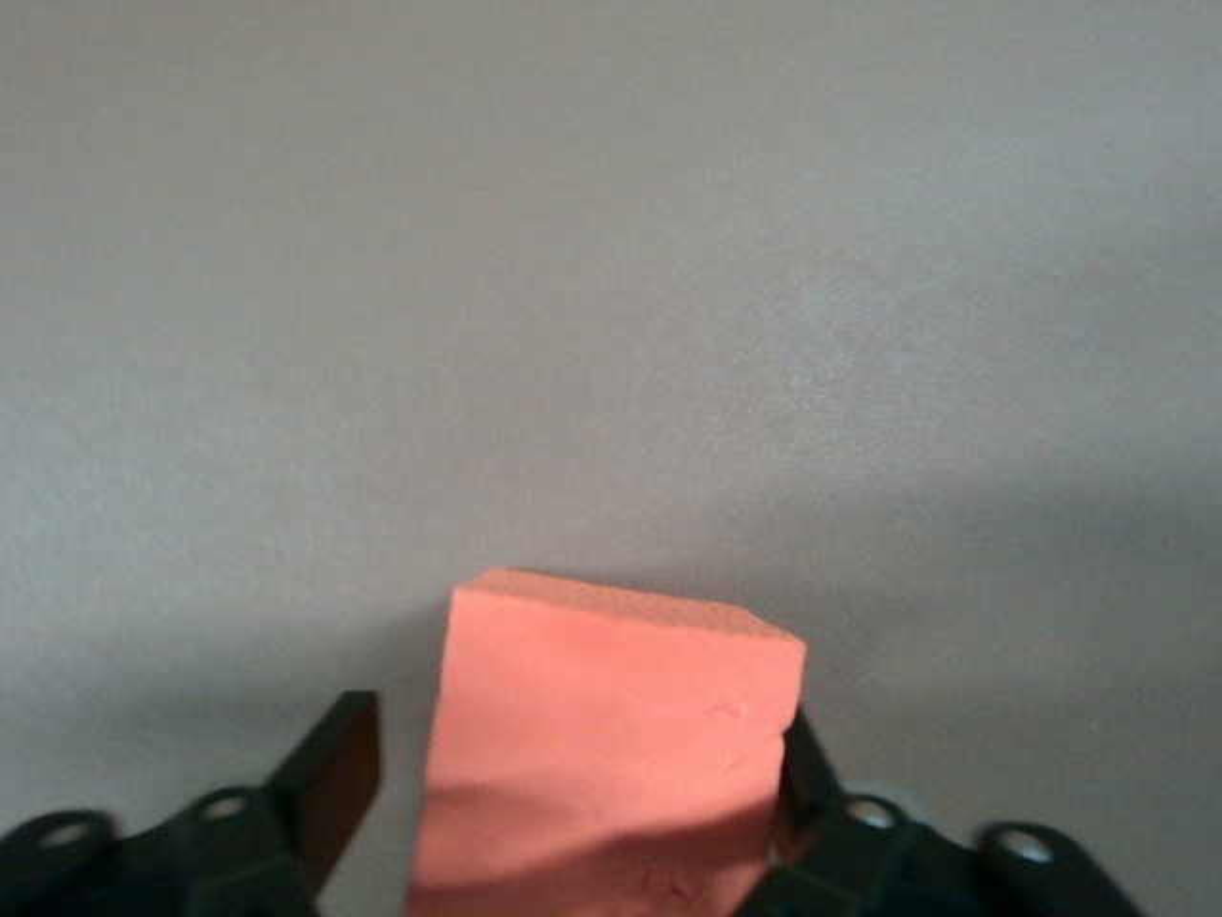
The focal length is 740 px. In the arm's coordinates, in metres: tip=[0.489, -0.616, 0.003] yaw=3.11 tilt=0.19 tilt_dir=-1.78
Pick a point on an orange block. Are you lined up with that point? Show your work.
Orange block: at (604, 753)
Where the gripper would land: (570, 746)
Error right in the image ≈ 0.008 m
Error up in the image ≈ 0.013 m
Image right, in the arm's axes = (cos(yaw), sin(yaw)) = (cos(3.11), sin(3.11)) = (-1.000, 0.032)
Image up, in the arm's axes = (-sin(yaw), cos(yaw)) = (-0.032, -1.000)
Move = error right × image right + error up × image up = 0.008 × (-1.000, 0.032) + 0.013 × (-0.032, -1.000) = (-0.008, -0.013) m
Target = tip + move = (0.489, -0.616) + (-0.008, -0.013) = (0.481, -0.629) m
Distance to move = √((-0.008)² + (-0.013)²) = 0.015 m
Lined up (within 0.02 m)? 0.015 < 0.02, so yes
